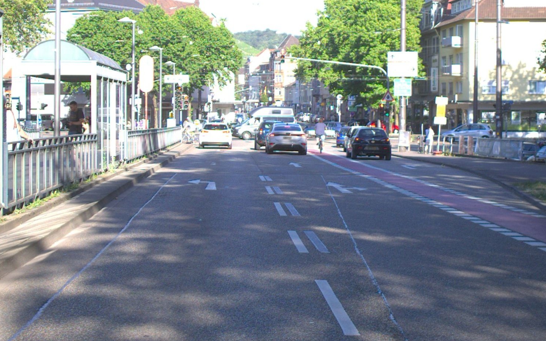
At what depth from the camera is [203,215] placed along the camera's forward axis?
20129 millimetres

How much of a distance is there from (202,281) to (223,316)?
2054 mm

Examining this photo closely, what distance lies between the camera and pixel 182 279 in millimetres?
12236

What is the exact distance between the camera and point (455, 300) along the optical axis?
1105 cm

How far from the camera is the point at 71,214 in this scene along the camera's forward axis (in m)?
18.1

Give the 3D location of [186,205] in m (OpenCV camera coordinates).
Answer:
(-1.51, 0.60, 21.98)

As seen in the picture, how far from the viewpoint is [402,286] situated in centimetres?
1216

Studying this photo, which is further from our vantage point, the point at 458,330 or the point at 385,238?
the point at 385,238

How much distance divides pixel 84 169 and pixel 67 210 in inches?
199

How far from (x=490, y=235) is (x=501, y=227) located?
1.26 metres

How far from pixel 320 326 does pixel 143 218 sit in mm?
9941

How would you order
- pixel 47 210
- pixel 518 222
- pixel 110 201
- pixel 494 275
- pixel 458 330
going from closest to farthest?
pixel 458 330, pixel 494 275, pixel 47 210, pixel 518 222, pixel 110 201

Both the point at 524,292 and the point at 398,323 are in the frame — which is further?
the point at 524,292

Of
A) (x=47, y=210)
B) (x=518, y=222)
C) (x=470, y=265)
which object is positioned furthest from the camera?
(x=518, y=222)

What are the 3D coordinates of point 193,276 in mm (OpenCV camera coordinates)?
(-781, 1034, 12374)

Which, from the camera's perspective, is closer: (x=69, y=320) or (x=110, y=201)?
(x=69, y=320)

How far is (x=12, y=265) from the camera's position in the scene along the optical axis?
12384mm

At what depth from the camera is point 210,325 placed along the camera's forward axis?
955 centimetres

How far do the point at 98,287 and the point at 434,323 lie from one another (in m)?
3.42

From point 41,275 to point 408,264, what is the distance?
4.06 meters

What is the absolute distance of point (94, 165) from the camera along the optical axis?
25210mm

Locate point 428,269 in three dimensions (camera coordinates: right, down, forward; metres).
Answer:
(1.65, 1.04, 13.49)

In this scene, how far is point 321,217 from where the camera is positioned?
66.2 feet
